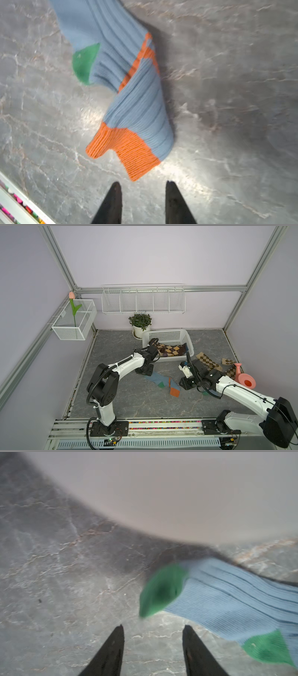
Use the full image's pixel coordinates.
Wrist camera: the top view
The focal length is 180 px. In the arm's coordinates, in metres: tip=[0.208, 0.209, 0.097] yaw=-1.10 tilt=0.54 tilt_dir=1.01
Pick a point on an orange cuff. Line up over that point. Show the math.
Orange cuff: at (128, 149)
Where the gripper would land: (166, 150)
Gap right in the picture ≈ -0.037 m
Gap up in the picture ≈ -0.002 m
Picture right, in the arm's axes = (cos(yaw), sin(yaw)) = (cos(-1.10), sin(-1.10)) = (0.454, -0.891)
Picture up, in the arm's axes = (-sin(yaw), cos(yaw)) = (0.891, 0.454)
Move = gap right × picture right + gap up × picture up = -0.037 × (0.454, -0.891) + (-0.002) × (0.891, 0.454) = (-0.019, 0.032) m
New position = tip + move = (0.208, 0.209) + (-0.019, 0.032) = (0.189, 0.241) m
Length of the move = √((-0.019)² + 0.032²) = 0.037 m
Lined up already (within 0.02 m)? 0.037 ≥ 0.02, so no
